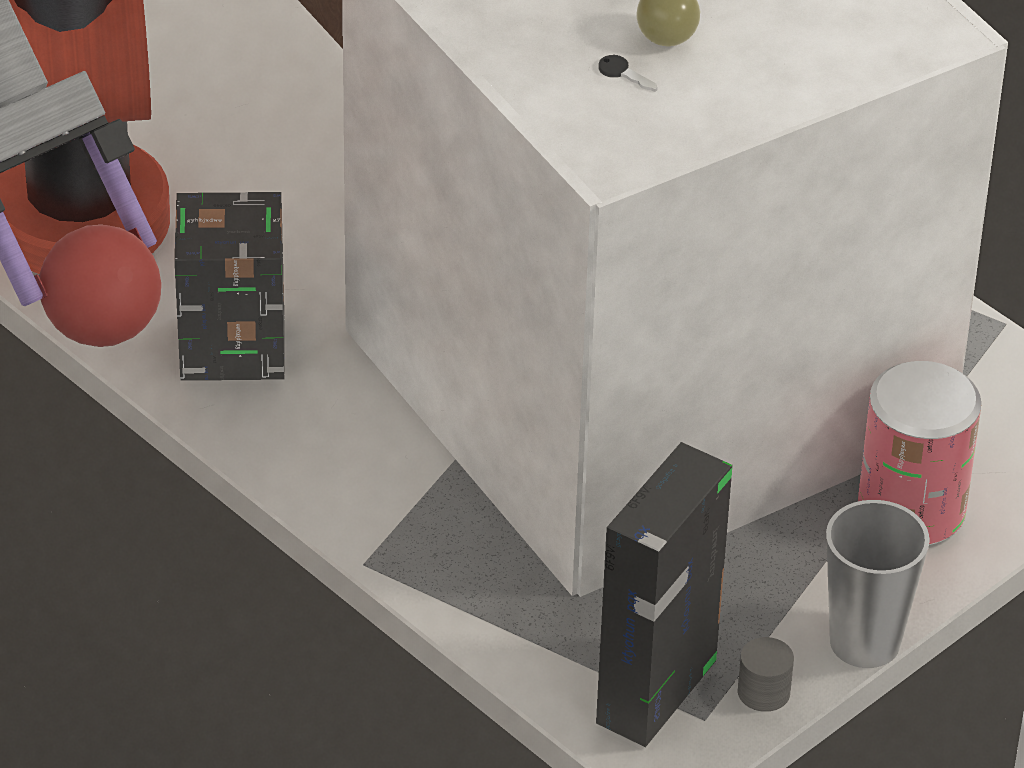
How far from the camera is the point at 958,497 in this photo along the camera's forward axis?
2671 millimetres

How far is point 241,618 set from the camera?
383.1cm

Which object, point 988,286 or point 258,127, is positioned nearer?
point 258,127

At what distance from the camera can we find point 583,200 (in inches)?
95.32

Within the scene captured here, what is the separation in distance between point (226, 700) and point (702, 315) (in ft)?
4.343

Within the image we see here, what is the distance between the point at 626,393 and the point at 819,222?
16.5 centimetres

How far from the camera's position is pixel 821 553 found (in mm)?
2687

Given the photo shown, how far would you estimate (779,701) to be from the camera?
258.1 cm

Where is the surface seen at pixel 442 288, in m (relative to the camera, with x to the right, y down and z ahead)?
(-0.046, -0.064, 2.658)

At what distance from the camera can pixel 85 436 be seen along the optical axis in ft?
13.148

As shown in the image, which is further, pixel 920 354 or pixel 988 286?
pixel 988 286

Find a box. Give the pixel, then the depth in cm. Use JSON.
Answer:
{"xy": [662, 593], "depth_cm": 246.8}

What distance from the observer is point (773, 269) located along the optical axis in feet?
8.358

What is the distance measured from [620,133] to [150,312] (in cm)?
32.0

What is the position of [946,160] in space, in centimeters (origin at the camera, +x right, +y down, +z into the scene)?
(28.1, -14.5, 257.6)

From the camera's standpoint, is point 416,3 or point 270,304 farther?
point 270,304

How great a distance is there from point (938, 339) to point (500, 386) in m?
0.304

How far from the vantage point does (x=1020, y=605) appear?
3.866 m
